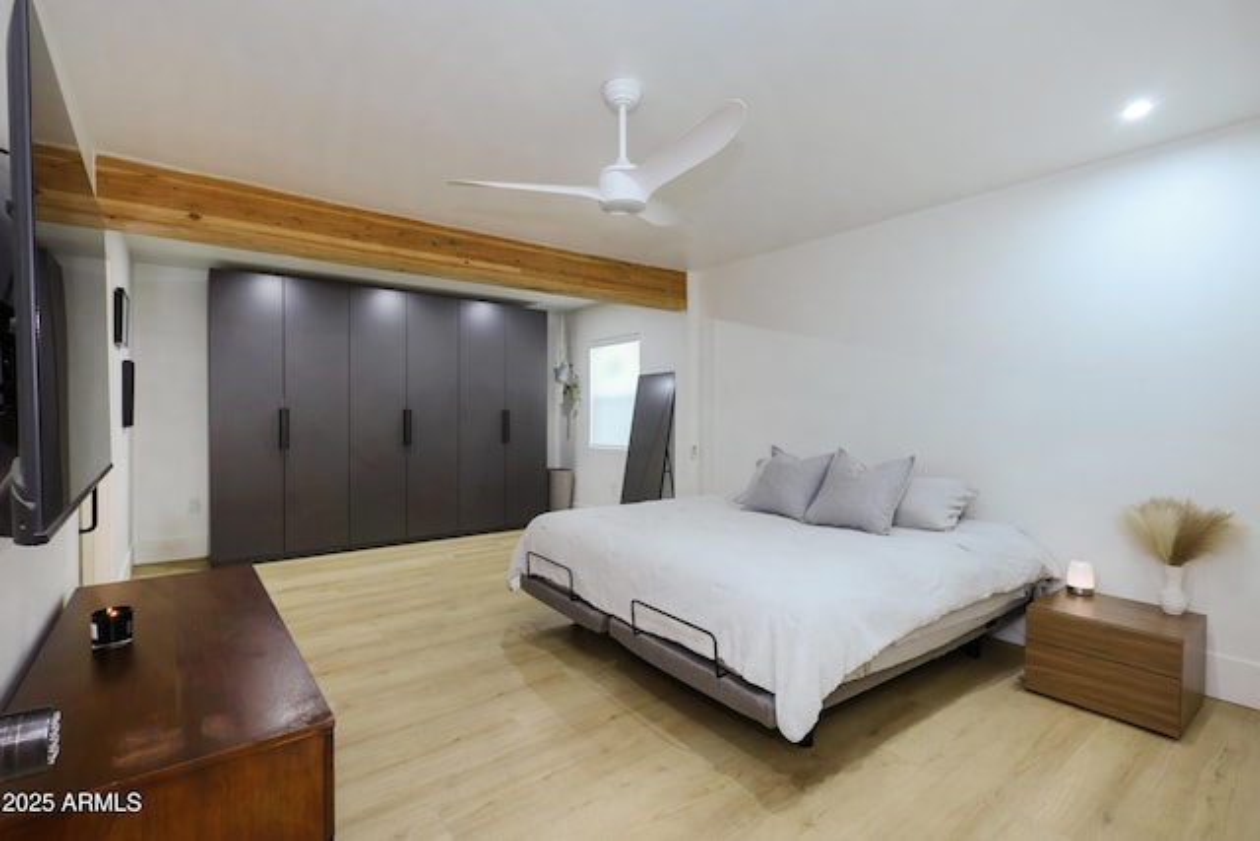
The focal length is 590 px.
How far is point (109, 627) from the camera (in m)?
1.549
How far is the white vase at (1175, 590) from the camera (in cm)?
263.3
